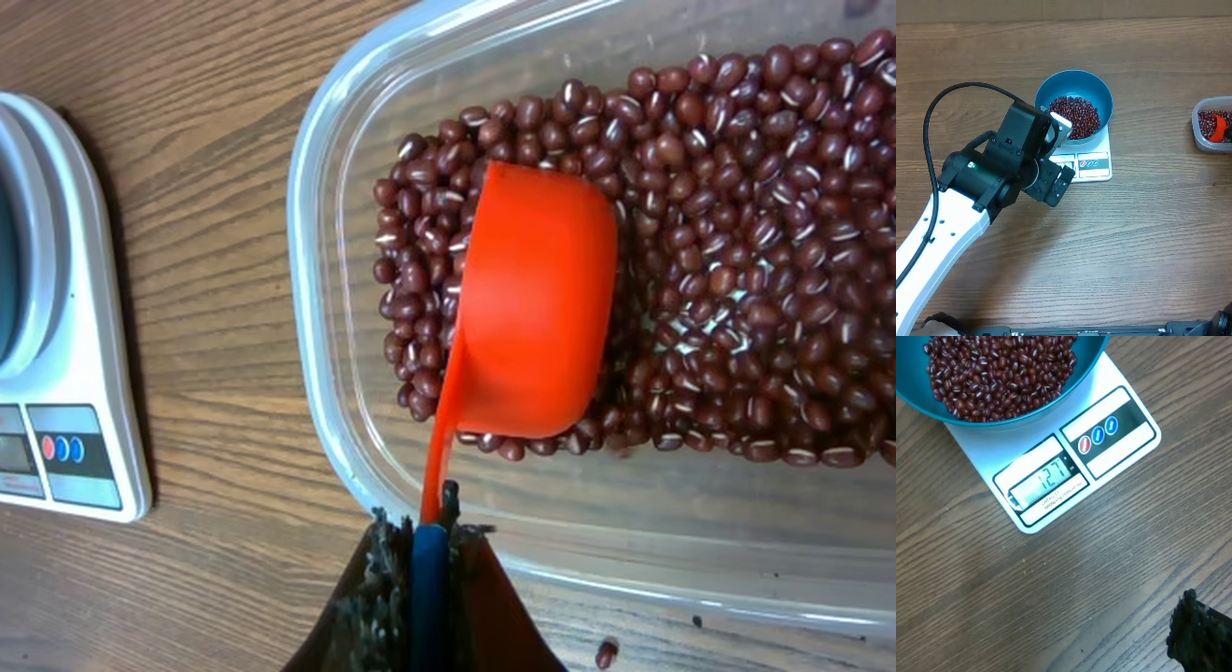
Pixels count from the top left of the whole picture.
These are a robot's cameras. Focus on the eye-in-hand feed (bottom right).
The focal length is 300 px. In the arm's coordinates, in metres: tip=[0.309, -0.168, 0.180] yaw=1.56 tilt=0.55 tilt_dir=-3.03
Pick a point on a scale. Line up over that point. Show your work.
Scale: at (1121, 425)
Where the gripper would land: (1046, 558)
Gap right in the image ≈ 0.065 m
Gap up in the image ≈ 0.119 m
Image right, in the arm's axes = (cos(yaw), sin(yaw)) = (cos(1.56), sin(1.56)) = (0.011, 1.000)
Image up, in the arm's axes = (-sin(yaw), cos(yaw)) = (-1.000, 0.011)
Move = gap right × image right + gap up × image up = 0.065 × (0.011, 1.000) + 0.119 × (-1.000, 0.011) = (-0.118, 0.066) m
Goal = tip + move = (0.309, -0.168) + (-0.118, 0.066) = (0.191, -0.102) m
Distance to move = √((-0.118)² + 0.066²) = 0.135 m
Already lined up (within 0.02 m)? 0.135 ≥ 0.02, so no
